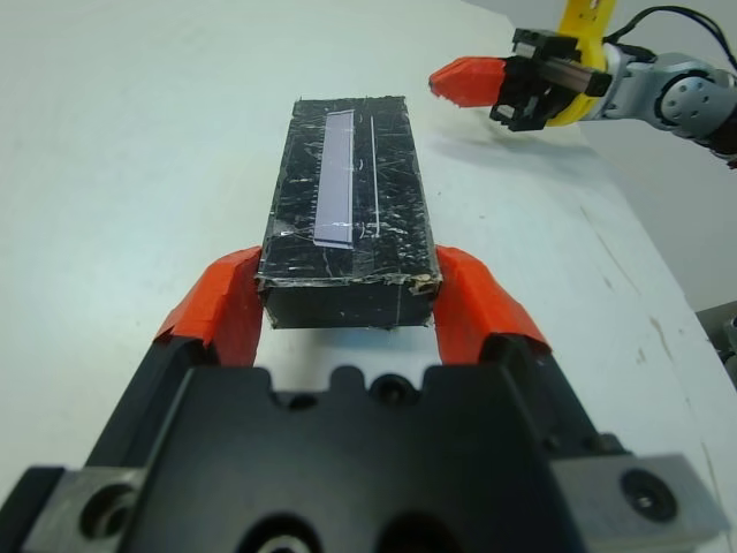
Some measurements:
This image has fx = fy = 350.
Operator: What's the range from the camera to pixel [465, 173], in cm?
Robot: That's 28.0 centimetres.
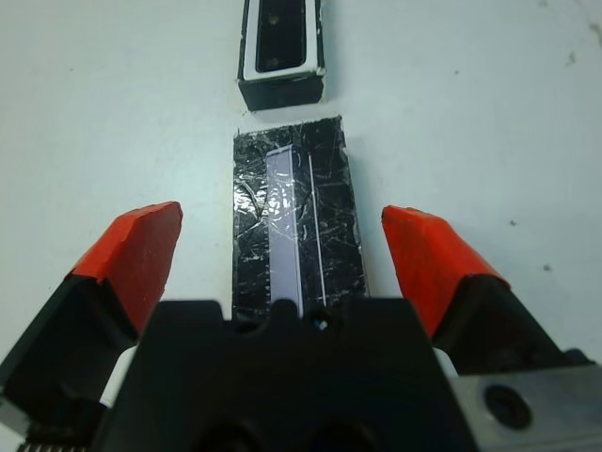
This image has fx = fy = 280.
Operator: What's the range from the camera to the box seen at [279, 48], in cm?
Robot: That's 16.8 centimetres.
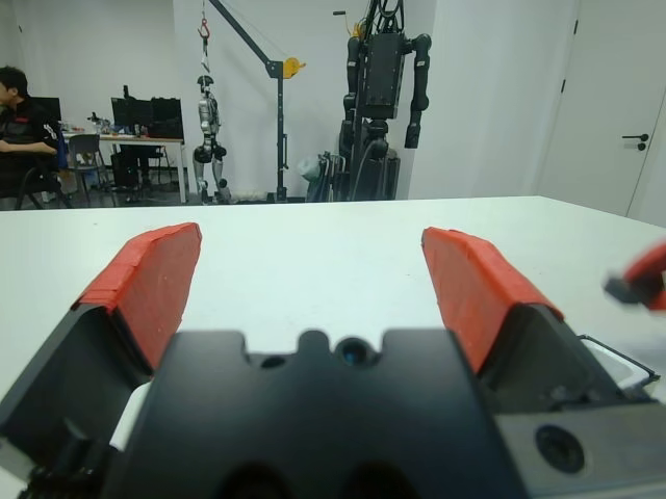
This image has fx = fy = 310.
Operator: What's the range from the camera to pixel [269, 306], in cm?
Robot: That's 29.6 centimetres.
